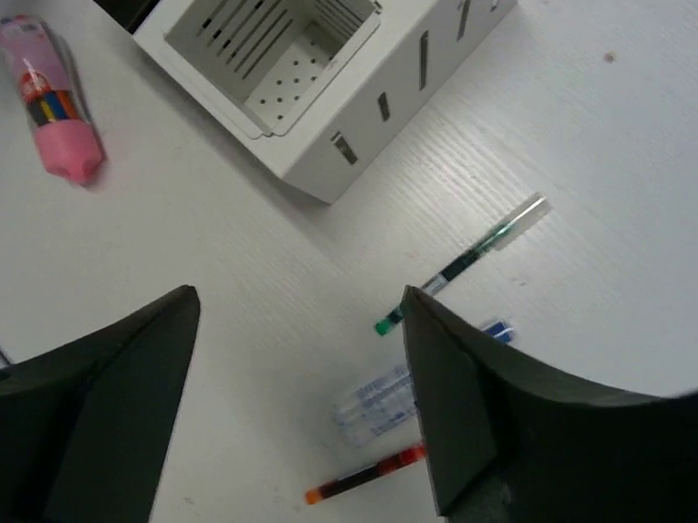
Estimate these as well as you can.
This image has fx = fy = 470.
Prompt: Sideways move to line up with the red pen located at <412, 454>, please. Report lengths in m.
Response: 0.069 m to the right

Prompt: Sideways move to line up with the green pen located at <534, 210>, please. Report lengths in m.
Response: 0.148 m to the right

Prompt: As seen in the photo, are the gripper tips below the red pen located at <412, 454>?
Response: no

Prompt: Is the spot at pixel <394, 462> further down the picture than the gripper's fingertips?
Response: yes

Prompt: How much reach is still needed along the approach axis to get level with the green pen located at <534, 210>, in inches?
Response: 5.2 in

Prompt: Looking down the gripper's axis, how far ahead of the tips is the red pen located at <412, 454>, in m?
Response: 0.007 m

